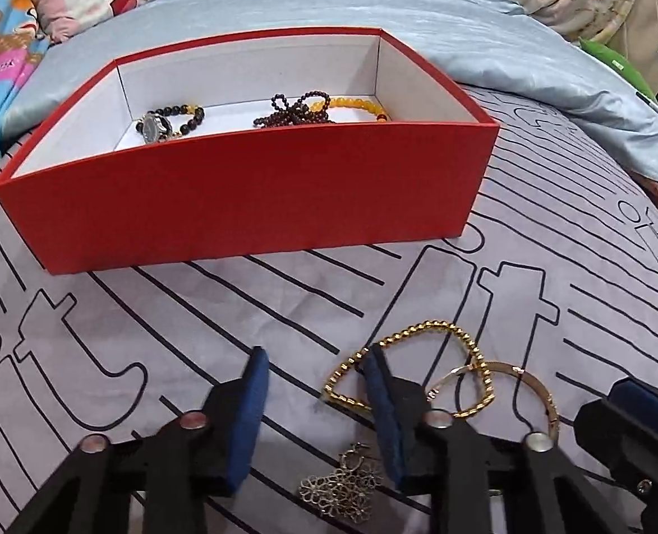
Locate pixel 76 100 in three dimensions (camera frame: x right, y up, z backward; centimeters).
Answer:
(-16.8, 11.3, -16.5)

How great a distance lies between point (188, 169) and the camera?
0.382ft

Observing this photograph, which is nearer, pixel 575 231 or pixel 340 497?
pixel 340 497

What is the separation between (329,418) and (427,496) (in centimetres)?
4.7

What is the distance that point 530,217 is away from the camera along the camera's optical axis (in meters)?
0.18

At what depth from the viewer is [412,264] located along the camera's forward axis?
0.16 metres

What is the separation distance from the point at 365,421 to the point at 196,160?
0.11m

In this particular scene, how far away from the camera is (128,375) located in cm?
11.9

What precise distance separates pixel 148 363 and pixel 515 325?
0.16m

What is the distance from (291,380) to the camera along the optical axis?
12.3cm

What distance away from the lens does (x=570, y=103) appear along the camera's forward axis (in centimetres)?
32.7

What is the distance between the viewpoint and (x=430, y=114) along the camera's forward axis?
0.18m

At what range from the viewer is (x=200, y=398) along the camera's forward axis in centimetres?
11.6

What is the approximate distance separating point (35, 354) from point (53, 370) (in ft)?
0.06

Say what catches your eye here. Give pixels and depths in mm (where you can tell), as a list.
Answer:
- red box (258, 182): 127 mm
- striped bedspread (258, 328): 136 mm
- black bead bracelet (185, 118)
- yellow bead bracelet (358, 103)
- gold bangle (532, 384)
- dark red bead strand (292, 112)

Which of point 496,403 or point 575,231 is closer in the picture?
point 496,403

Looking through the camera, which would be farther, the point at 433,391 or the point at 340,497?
the point at 433,391

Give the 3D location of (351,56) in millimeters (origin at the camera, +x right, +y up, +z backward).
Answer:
(20, 176, -250)
